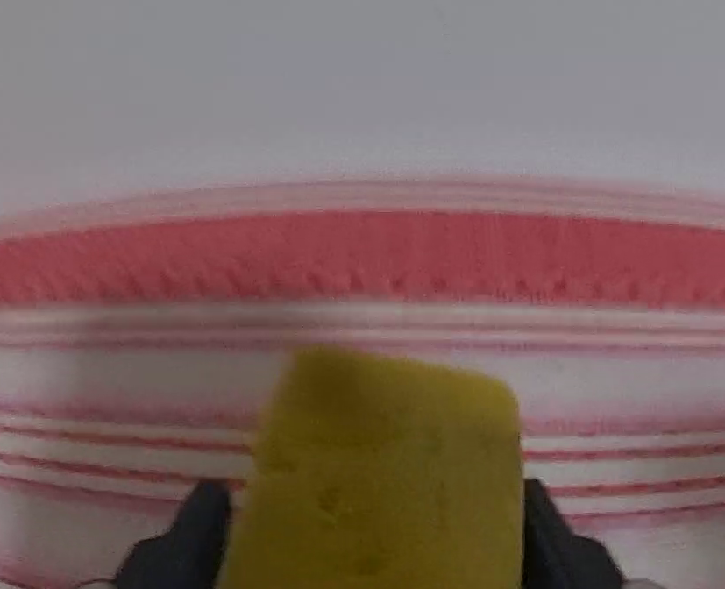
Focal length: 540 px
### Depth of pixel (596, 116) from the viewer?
0.183 m.

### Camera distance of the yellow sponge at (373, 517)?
0.085 m.

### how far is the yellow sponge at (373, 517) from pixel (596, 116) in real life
0.168 m.

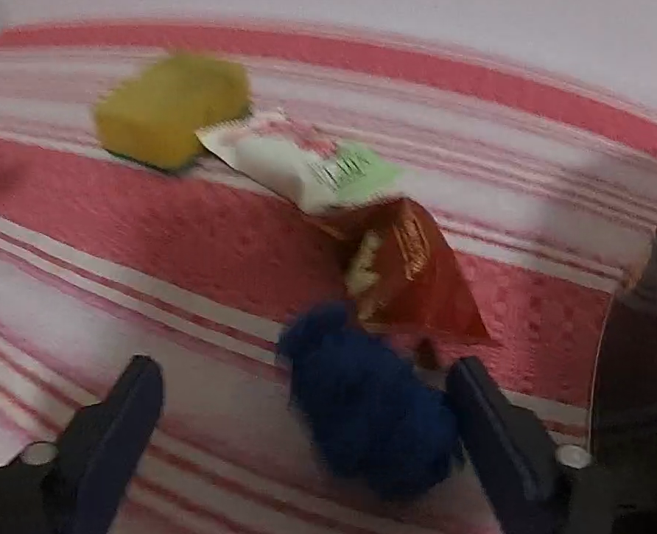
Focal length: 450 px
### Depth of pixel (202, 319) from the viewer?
0.145 m.

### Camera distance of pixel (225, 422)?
0.123 m.

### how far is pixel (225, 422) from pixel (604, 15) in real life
0.329 m.

